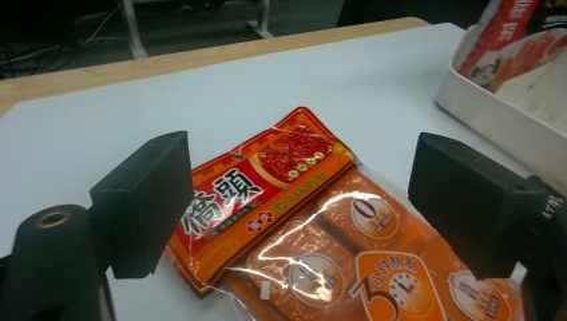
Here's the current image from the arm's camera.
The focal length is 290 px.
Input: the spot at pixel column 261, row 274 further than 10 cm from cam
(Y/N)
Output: Y
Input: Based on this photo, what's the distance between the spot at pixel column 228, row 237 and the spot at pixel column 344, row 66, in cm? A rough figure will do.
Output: 30 cm
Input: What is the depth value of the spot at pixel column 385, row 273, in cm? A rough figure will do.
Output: Looks like 19 cm.
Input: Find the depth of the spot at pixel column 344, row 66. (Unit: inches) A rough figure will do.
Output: Approximately 16 in.
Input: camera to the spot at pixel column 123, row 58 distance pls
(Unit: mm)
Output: 1477 mm from the camera.
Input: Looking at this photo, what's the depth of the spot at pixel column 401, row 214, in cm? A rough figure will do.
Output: Approximately 22 cm.
